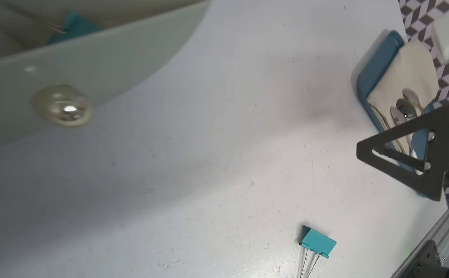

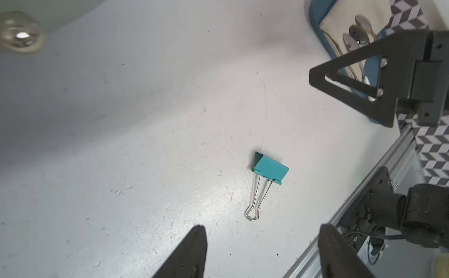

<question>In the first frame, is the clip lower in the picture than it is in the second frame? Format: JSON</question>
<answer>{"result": "yes"}</answer>
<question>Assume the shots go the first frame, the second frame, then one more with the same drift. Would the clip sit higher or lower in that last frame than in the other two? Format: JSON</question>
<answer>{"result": "higher"}</answer>
